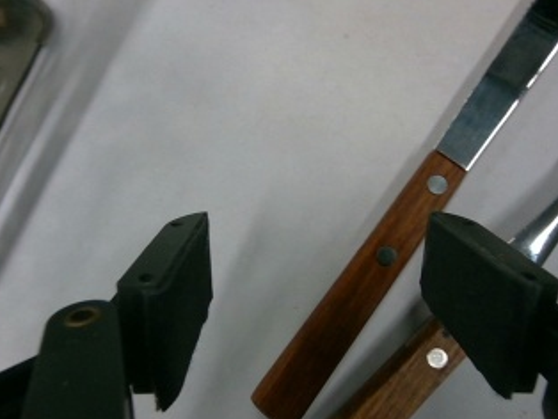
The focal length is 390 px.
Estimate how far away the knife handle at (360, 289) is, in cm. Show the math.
True size ≈ 1.5 cm
Edges: (339, 275), (378, 302)
Size in pixels = √((378 - 339)² + (302 - 275)²) = 47 px
Distance = focal length · true size / size in pixels = 390 · 1.5 / 47 = 12.4 cm
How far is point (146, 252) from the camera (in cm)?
7.8
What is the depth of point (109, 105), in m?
0.14
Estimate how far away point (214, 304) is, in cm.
12.9
